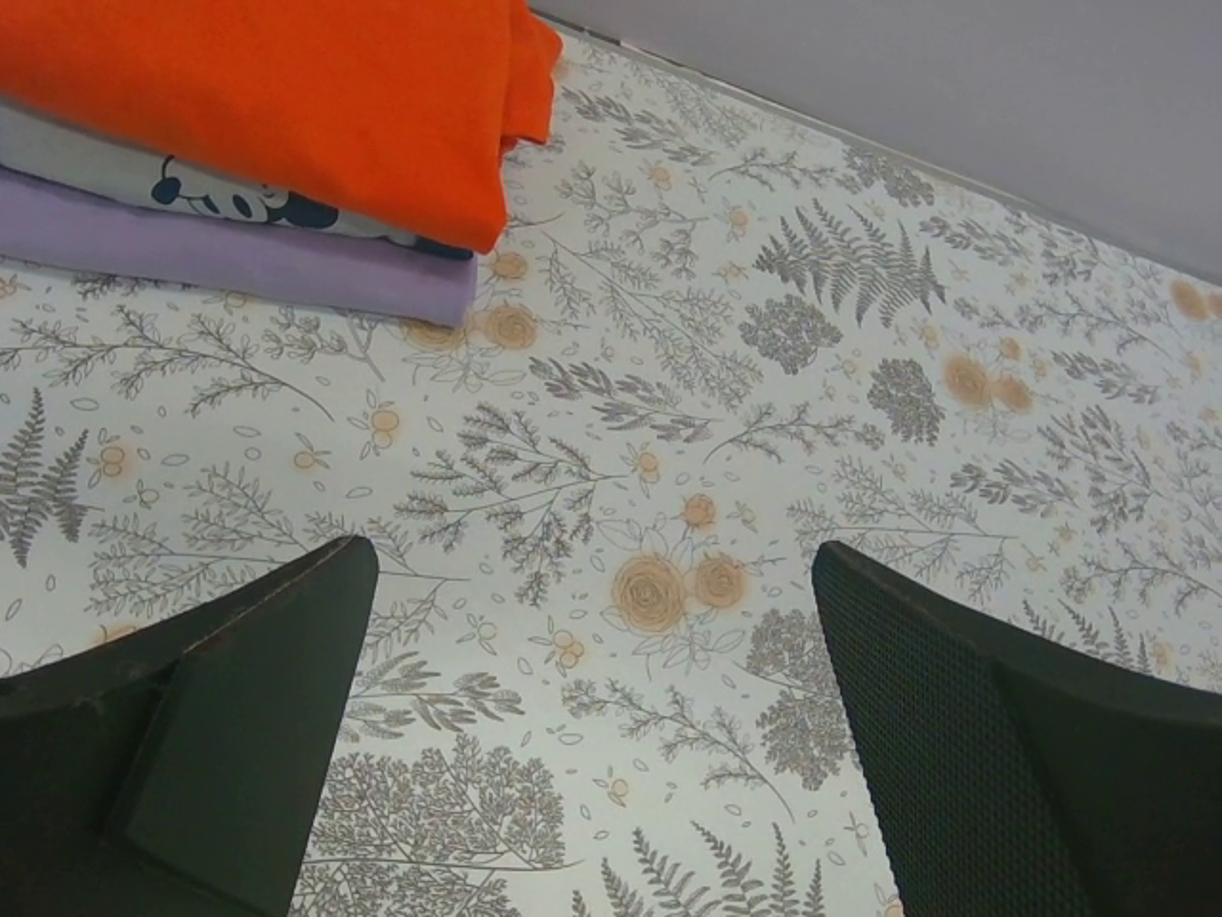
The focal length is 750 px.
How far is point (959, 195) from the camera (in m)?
0.578
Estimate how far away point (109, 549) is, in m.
0.309
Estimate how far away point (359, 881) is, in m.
0.297
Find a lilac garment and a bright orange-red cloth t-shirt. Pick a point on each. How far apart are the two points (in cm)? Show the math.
Lilac garment: pixel (52, 224), depth ~ 32.3 cm
Bright orange-red cloth t-shirt: pixel (384, 109), depth ~ 32.5 cm
Gap across the image ~ 15.4 cm
Depth gap = 32.5 - 32.3 = 0.2 cm
Straight-line distance = sqrt(gap across the image**2 + depth gap**2) = sqrt(15.4**2 + 0.2**2) = 15.4 cm
